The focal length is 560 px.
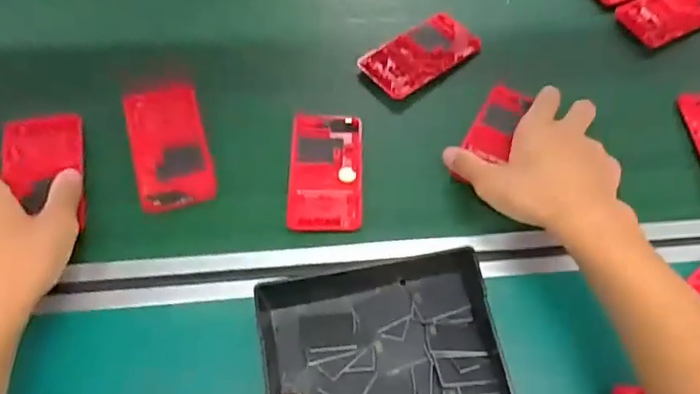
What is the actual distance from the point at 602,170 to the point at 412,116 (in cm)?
40.5

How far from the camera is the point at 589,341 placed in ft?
1.356

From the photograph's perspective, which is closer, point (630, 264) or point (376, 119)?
point (630, 264)

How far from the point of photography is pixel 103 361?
42.5 cm

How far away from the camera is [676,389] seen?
0.984 feet

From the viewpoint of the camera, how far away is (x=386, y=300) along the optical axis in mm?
424

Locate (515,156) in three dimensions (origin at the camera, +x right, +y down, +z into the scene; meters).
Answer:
(0.130, -0.031, 0.434)

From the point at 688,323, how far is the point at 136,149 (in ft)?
1.464

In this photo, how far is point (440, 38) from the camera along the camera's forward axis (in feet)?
1.920

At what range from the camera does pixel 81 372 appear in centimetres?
41.5

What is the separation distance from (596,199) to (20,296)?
386 mm

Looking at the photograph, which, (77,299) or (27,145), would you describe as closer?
(77,299)

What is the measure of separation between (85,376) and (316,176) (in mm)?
234

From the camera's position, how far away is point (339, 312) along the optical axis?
1.382 feet

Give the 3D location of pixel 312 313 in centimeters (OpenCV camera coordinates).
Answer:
(-2.7, 8.8, 42.2)

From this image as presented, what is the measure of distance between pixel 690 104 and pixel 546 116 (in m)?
0.191

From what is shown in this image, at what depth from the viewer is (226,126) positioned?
0.550 metres

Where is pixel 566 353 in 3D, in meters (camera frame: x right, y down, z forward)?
(0.167, 0.120, 0.413)

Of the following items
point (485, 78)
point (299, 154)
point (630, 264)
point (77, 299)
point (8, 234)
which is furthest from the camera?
point (485, 78)

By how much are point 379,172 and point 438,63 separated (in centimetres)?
25.9

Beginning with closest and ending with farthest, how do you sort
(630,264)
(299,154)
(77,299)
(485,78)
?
1. (630,264)
2. (77,299)
3. (299,154)
4. (485,78)

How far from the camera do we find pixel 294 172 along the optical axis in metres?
0.500
